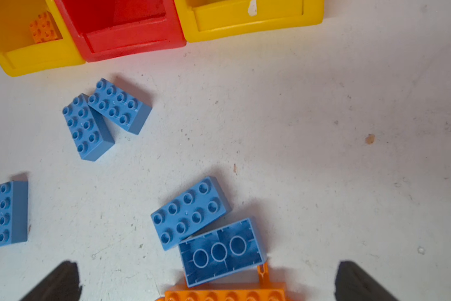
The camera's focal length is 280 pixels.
If someone pokes the right side of the blue lego seen at x=9, y=194 from the camera's perspective, does it slide farther or closer with respect to the blue brick seen at x=226, y=251?
=> Farther.
Is the strip of image to the left of the blue lego seen at x=9, y=194 narrower than the strip to its right?
=> Yes.
If the picture loses rows of pixels from its bottom, does the blue brick seen at x=226, y=251 outlast the blue lego seen at x=9, y=194?
=> No.
